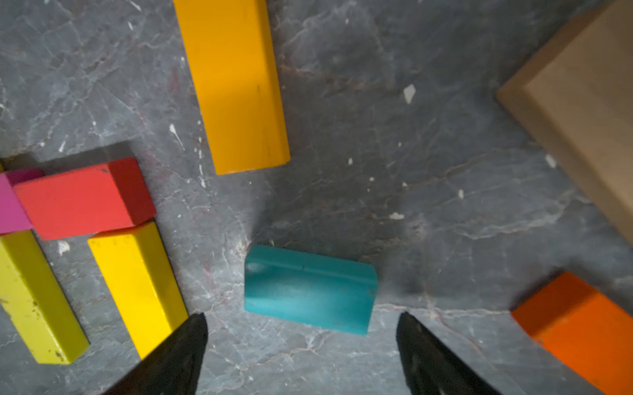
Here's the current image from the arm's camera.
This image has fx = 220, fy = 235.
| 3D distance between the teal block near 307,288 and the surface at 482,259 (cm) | 8 |
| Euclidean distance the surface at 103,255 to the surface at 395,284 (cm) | 15 |
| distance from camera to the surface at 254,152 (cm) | 9 |
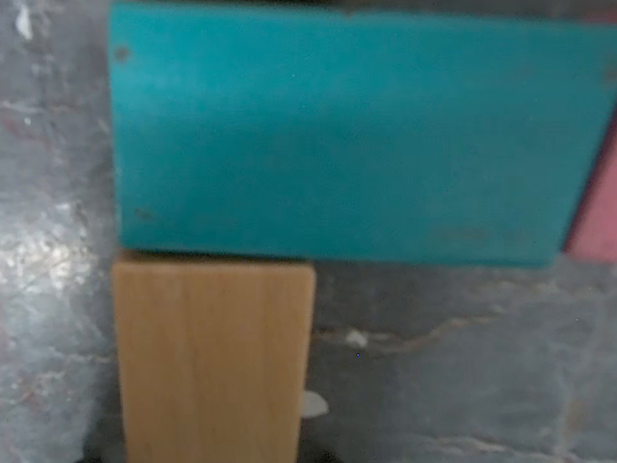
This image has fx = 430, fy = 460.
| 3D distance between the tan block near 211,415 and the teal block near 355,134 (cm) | 5 |
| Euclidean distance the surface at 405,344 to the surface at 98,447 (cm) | 7 |
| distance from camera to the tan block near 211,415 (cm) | 7 |
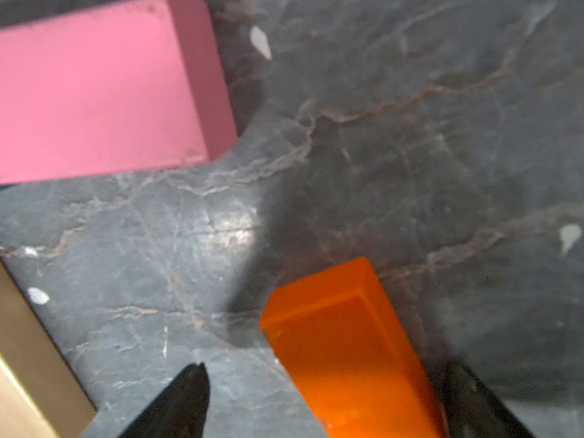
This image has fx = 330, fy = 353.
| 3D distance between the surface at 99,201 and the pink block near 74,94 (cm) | 4 |
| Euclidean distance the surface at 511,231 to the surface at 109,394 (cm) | 15 |
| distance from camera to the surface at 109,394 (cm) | 14 |
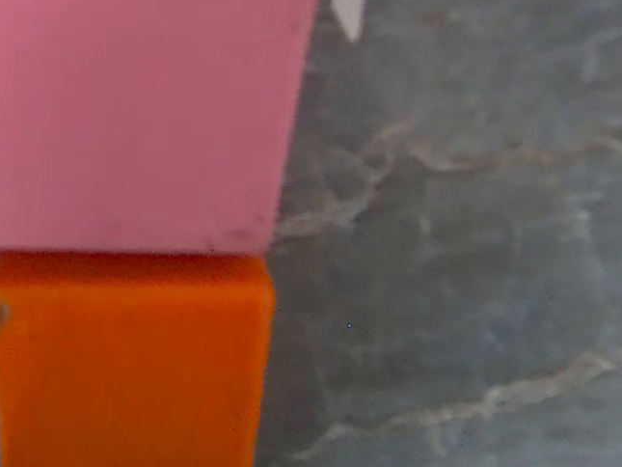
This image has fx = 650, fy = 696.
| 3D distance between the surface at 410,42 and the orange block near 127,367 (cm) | 4 |
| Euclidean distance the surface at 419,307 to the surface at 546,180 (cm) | 2 |
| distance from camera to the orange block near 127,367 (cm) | 7 |
